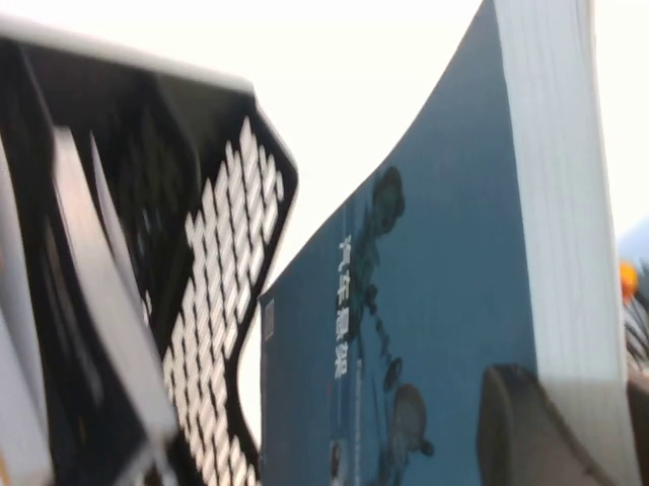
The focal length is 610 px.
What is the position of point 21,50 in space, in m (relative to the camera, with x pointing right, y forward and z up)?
(-0.180, 0.371, 0.121)

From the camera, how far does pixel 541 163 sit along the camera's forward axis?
0.395 ft

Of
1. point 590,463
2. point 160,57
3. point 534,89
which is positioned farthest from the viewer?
point 160,57

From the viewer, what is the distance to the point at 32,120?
14.61 inches

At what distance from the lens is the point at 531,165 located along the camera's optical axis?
12.1 centimetres

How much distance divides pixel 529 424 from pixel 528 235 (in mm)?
45

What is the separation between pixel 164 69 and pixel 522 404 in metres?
0.394

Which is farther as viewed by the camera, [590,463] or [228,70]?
[228,70]

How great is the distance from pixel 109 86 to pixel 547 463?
403 mm

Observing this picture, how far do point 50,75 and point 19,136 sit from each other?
4.8 cm

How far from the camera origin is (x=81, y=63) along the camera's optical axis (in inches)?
15.62

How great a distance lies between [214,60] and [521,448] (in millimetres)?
435

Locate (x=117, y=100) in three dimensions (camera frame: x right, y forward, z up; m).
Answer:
(-0.139, 0.422, 0.103)

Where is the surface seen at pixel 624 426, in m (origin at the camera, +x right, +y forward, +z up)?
(0.049, 0.100, -0.029)

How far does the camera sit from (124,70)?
1.362 ft

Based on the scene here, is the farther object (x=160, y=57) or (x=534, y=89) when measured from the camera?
(x=160, y=57)

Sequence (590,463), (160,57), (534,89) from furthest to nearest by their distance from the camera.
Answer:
1. (160,57)
2. (534,89)
3. (590,463)

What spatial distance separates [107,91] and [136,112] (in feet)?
0.080

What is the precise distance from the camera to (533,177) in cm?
12.1

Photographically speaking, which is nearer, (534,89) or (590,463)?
(590,463)

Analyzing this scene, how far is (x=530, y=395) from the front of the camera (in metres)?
0.095

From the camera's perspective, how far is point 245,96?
1.560ft

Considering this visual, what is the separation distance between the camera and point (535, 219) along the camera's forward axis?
0.119 m
